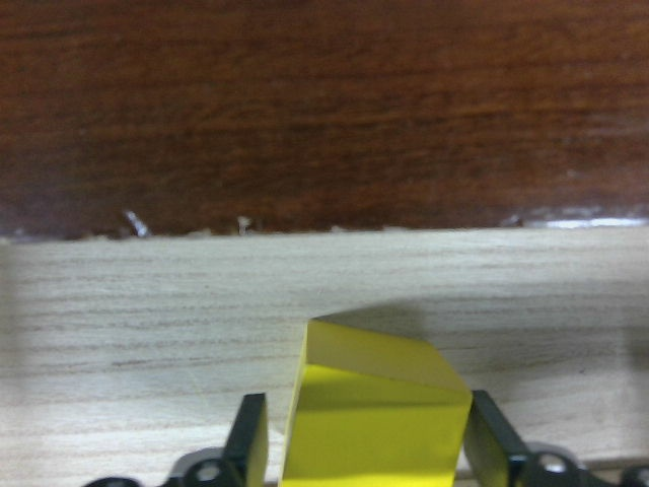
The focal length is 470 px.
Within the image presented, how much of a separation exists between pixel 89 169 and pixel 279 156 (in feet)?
0.118

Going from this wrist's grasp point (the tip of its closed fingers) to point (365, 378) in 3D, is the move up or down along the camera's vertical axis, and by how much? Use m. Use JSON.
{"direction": "up", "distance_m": 0.020}

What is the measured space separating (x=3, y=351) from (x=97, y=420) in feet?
0.145

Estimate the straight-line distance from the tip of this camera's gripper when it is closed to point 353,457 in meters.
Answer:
0.026

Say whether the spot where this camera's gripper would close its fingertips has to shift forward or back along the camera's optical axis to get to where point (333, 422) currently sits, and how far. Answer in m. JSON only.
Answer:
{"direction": "back", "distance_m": 0.026}

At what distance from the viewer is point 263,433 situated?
0.144 meters

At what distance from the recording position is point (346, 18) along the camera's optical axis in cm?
8.8

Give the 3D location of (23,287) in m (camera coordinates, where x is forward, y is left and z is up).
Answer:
(0.177, 0.114, -0.016)

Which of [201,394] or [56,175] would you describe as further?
[201,394]

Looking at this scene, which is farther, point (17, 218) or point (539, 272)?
point (539, 272)

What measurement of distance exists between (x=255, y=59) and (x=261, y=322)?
0.373ft

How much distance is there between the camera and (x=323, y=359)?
0.139 metres

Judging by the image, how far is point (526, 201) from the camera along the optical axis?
0.302 feet

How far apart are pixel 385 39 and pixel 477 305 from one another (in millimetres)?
123

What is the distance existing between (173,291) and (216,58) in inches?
4.39

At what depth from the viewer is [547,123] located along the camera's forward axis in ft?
0.299

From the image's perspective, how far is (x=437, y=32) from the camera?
0.089 m

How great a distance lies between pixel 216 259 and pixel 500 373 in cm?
12.0

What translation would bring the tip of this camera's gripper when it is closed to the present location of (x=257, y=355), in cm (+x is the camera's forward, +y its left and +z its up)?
(2.2, 4.0, 1.5)

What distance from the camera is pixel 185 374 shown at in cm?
18.2

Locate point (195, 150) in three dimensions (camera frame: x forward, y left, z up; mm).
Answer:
(89, 25, 18)

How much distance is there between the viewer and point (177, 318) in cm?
18.0

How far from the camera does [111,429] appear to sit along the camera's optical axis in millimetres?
183

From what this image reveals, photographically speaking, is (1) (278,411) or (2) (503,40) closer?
(2) (503,40)

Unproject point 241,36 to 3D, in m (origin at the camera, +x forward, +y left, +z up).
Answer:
(0.088, 0.016, 0.039)
